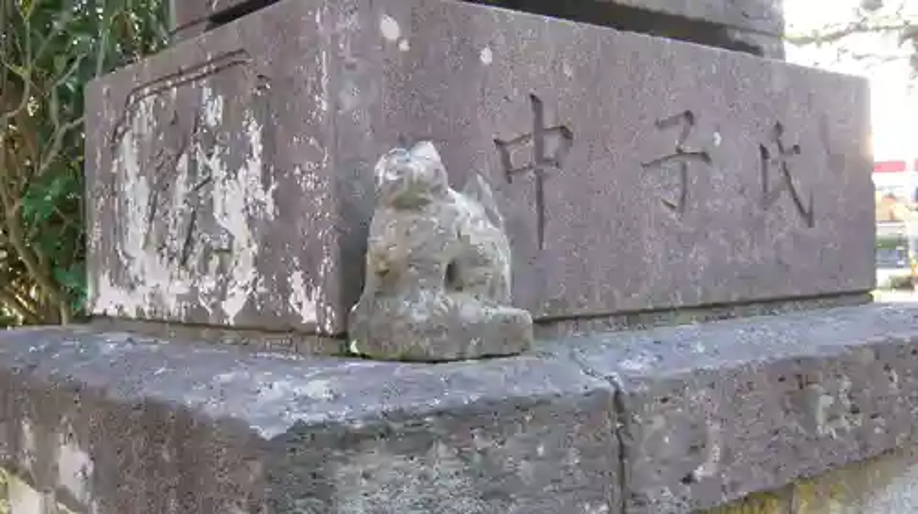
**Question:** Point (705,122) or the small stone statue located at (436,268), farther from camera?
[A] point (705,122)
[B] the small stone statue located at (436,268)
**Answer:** A

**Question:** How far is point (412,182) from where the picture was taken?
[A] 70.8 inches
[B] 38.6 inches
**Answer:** A

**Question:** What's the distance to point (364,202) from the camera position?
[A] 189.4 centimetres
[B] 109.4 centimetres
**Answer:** A

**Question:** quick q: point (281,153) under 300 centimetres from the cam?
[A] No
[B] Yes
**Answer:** B

